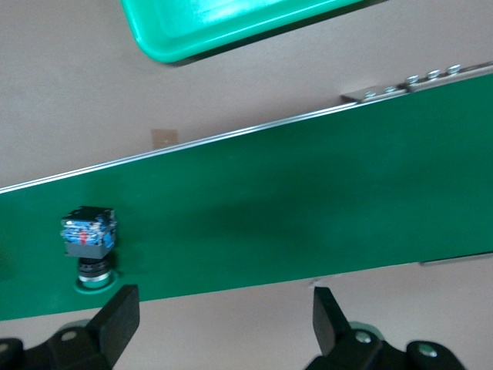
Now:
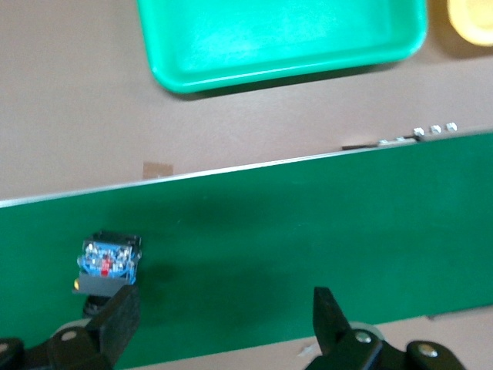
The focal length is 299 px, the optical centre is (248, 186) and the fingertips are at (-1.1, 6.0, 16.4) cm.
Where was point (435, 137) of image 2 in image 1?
[427, 85]
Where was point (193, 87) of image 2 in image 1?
[179, 55]
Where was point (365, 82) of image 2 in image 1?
[363, 19]
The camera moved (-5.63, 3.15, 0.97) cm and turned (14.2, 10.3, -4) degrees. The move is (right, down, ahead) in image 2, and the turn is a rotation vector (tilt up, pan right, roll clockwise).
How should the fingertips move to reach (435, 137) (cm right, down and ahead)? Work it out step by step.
Same point in image 1: (427, 85)
Lens distortion: small
Without the rotation = (427, 85) rotated by (-14.2, -10.3, 4) degrees = (358, 177)
Parallax in x = 358 − 435 = -77 px
Pixels from centre = 358 − 248 = 110 px
Depth = (focal length × move right − pixels from centre × move ahead) ÷ parallax = (299 × (-5.63) − 110 × 0.97) ÷ (-77) = (-1683.37 − 106.7) ÷ (-77) = -1790.07 ÷ (-77) = 23.2 cm
Right of the camera ≈ 14.7 cm
Down from the camera ≈ -3.8 cm
From the fingertips = (right, down, depth) − fingertips = (14.7, -3.8, 23.2) − (-1.1, 6.0, 16.4) = (15.8, -9.8, 6.8) cm
Would the fingertips close on that exact spot? no
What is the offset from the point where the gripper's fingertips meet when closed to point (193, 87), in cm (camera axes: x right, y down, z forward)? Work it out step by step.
Same point in image 1: (179, 55)
Lens distortion: small
Without the rotation = (179, 55) rotated by (-14.2, -10.3, 4) degrees = (134, 126)
Parallax in x = 134 − 193 = -59 px
Pixels from centre = 134 − 248 = -114 px
Depth = (focal length × move right − pixels from centre × move ahead) ÷ parallax = (299 × (-5.63) − (-114) × 0.97) ÷ (-59) = (-1683.37 − (-110.58)) ÷ (-59) = -1572.79 ÷ (-59) = 26.7 cm
Right of the camera = (x − centre x) × depth ÷ focal length = (193 − 248) × 26.7 ÷ 299 = -4.9 cm
Down from the camera = (y − centre y) × depth ÷ focal length = (87 − 186) × 26.7 ÷ 299 = -8.8 cm
From the fingertips = (right, down, depth) − fingertips = (-4.9, -8.8, 26.7) − (-1.1, 6.0, 16.4) = (-3.8, -14.8, 10.3) cm
Would the fingertips close on that exact spot? no
